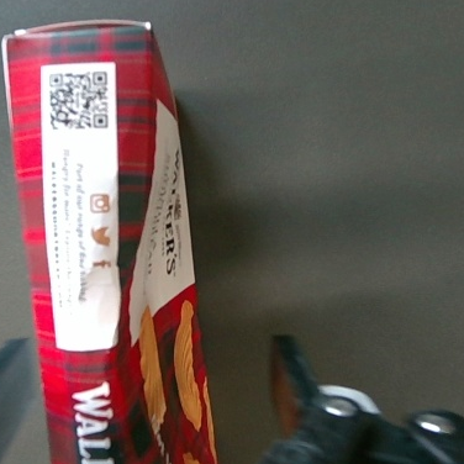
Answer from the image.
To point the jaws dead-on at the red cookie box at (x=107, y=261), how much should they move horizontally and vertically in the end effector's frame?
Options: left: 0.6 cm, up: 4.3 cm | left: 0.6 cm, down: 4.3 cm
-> left: 0.6 cm, up: 4.3 cm
